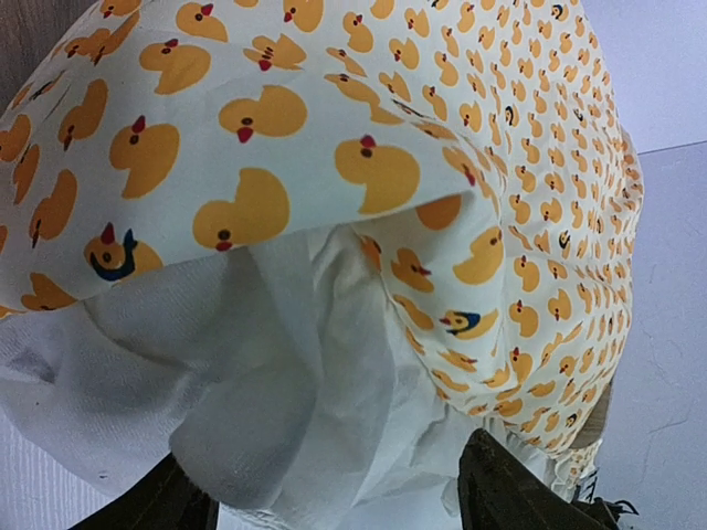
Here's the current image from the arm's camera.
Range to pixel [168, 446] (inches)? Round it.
approximately 4 inches
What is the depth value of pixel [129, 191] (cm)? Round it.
approximately 6 centimeters
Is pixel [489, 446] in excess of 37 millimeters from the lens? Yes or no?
yes
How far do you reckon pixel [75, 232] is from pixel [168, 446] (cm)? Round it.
approximately 7 centimeters
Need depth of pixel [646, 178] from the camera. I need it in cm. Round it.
approximately 69 centimeters
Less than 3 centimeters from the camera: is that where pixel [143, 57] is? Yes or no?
no
